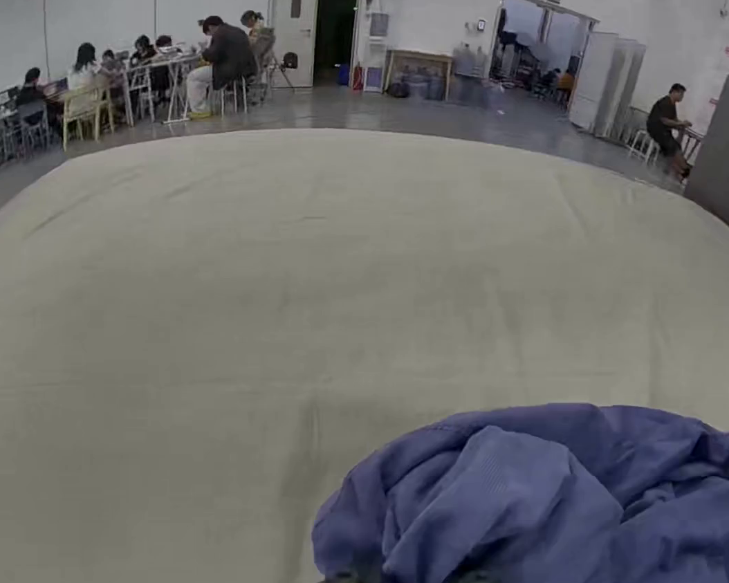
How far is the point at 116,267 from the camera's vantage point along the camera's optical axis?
0.424m

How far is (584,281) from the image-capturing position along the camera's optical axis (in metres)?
0.428

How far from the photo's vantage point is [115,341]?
319 millimetres

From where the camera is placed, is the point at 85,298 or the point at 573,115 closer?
the point at 85,298

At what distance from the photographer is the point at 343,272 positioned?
16.00 inches

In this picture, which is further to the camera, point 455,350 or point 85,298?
point 85,298

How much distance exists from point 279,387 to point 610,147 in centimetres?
660.4

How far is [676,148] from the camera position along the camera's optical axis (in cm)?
414.9

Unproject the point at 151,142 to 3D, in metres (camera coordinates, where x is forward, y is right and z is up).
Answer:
(0.971, -0.587, 0.438)

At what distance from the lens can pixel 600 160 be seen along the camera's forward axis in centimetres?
404.2

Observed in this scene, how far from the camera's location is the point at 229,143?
87.8cm

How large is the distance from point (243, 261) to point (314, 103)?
16.849 feet

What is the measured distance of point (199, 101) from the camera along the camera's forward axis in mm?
3904

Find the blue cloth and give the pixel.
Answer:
[541, 502]

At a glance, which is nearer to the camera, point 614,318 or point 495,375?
point 495,375

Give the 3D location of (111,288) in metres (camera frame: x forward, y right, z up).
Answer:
(0.389, -0.281, 0.018)

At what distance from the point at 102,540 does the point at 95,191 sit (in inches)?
28.44

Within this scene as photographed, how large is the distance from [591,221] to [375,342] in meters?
0.500
